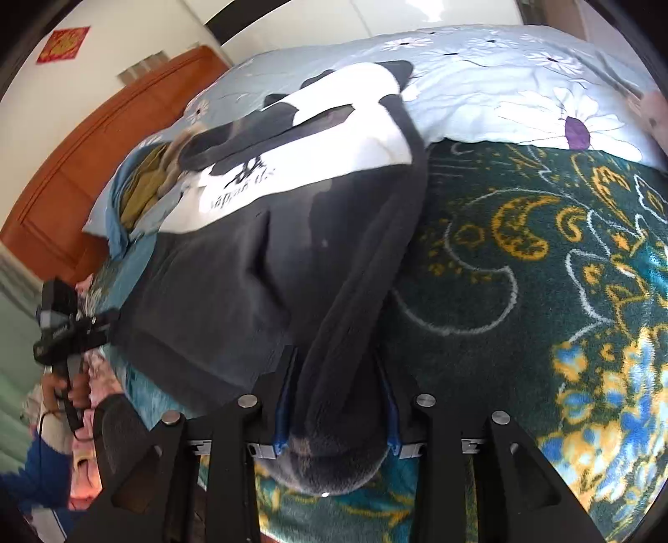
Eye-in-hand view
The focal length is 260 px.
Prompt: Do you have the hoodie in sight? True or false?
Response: true

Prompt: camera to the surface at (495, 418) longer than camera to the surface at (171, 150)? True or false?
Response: false

